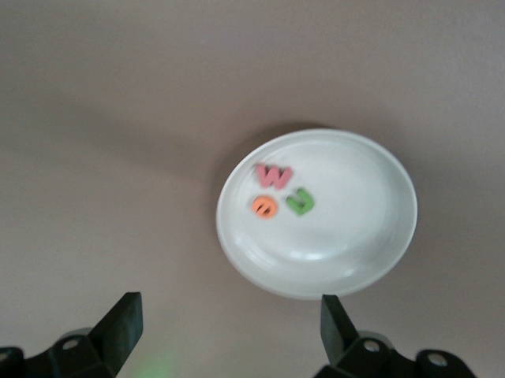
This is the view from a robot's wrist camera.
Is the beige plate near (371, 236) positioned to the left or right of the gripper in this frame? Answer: right
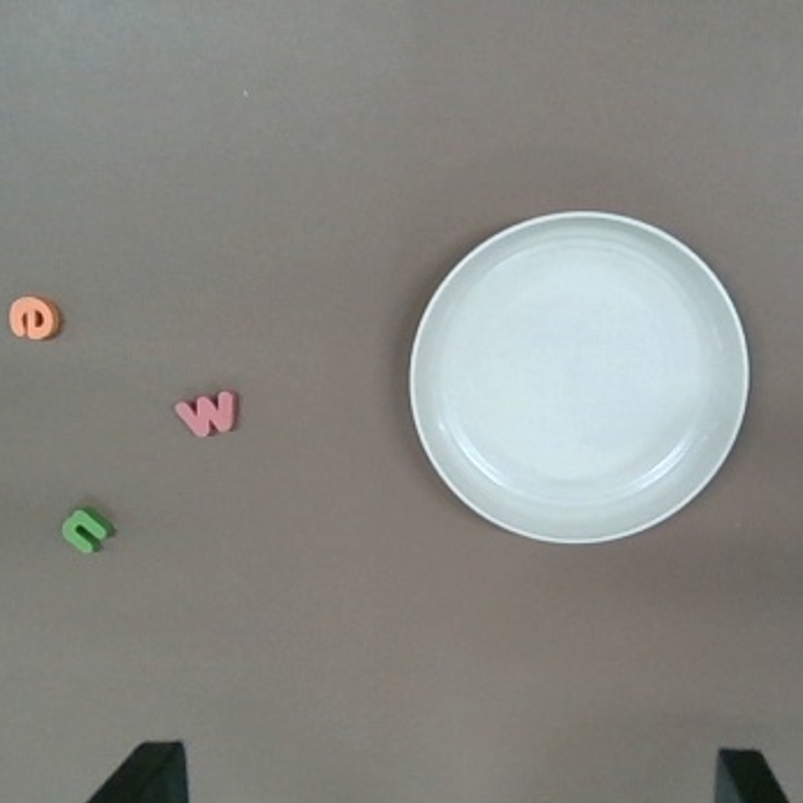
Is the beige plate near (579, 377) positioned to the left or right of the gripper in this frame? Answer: right
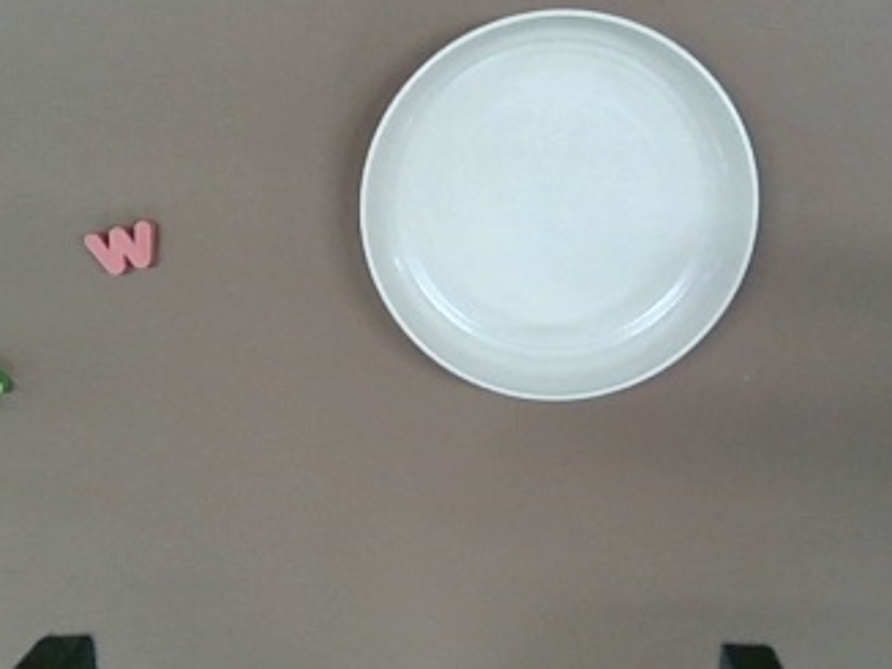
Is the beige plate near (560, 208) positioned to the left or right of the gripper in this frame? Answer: right
